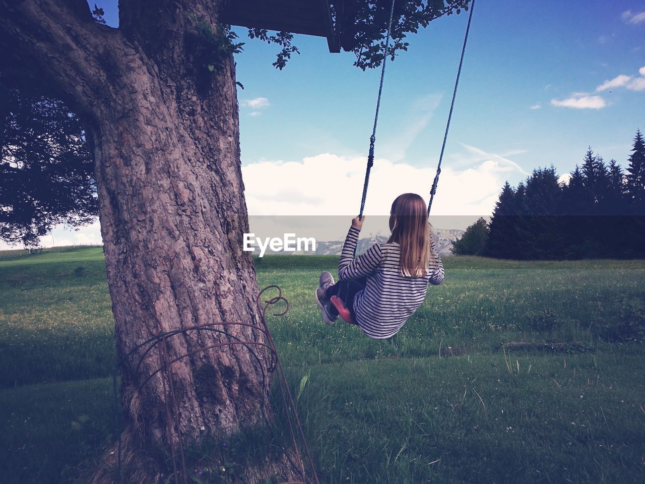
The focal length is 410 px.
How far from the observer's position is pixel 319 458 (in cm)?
368

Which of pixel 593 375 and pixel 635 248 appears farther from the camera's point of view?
pixel 635 248

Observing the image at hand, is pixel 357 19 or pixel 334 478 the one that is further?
pixel 357 19

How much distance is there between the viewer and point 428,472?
12.0ft

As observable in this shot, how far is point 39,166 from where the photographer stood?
44.1 ft

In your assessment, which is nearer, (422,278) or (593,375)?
(422,278)

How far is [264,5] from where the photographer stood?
509cm

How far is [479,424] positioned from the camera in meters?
4.58

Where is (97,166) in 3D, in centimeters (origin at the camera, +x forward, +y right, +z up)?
(368, -201, 68)

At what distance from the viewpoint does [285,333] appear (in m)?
8.88

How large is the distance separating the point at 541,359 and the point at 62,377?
28.3 feet

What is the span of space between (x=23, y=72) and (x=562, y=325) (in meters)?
10.3

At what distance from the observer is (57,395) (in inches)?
233

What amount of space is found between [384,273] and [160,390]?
228 cm

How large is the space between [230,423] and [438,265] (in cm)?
257

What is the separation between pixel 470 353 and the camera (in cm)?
779

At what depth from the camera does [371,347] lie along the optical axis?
26.5ft

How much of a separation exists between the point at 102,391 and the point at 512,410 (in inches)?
218

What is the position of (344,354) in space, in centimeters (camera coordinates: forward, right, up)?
(782, 42, -213)

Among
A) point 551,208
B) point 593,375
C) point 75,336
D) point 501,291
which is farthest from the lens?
point 551,208

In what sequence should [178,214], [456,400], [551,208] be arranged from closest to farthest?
[178,214] → [456,400] → [551,208]

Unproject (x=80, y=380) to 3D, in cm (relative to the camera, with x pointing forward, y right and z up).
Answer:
(717, -422, -242)

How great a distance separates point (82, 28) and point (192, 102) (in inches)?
41.9
